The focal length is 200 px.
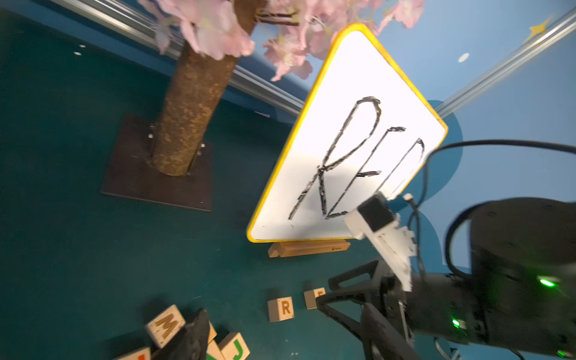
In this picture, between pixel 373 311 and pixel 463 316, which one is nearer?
pixel 373 311

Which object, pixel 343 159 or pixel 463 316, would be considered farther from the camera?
pixel 343 159

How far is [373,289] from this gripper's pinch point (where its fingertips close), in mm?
136

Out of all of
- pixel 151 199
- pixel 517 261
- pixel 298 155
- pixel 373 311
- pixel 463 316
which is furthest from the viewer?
pixel 151 199

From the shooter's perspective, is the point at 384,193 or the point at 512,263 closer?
the point at 512,263

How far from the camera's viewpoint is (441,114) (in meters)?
0.712

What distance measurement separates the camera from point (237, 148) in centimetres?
43.6

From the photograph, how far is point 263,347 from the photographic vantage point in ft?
0.991

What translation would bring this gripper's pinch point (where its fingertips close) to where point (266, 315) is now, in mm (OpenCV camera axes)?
(-28, 129, 229)

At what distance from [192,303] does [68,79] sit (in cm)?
34.6

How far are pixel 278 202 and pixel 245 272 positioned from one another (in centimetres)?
13.2

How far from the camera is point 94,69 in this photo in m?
0.316

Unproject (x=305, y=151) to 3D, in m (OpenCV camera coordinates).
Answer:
(0.027, -0.051, 0.248)

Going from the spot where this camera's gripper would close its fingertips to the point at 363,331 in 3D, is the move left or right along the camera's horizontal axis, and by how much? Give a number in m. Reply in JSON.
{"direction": "right", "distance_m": 0.034}

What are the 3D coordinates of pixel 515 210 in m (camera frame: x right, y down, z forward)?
(0.161, 0.009, 0.139)

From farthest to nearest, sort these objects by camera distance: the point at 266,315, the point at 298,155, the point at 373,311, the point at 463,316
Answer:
1. the point at 266,315
2. the point at 298,155
3. the point at 463,316
4. the point at 373,311

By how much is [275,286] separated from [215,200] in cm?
17.6

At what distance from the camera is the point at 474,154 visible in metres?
0.667

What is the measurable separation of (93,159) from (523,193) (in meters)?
1.009

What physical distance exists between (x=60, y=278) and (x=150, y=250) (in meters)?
0.081

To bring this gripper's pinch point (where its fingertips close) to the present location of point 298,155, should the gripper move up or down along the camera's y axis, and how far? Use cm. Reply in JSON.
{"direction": "up", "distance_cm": 9.6}

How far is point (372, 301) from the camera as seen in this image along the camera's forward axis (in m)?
0.194

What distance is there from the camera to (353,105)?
0.242 meters

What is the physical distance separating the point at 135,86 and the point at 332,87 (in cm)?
34.2

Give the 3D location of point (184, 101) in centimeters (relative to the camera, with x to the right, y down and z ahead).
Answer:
(-10.8, -9.6, 21.9)

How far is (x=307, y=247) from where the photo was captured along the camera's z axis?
14.39 inches

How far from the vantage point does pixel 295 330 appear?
34.5 cm
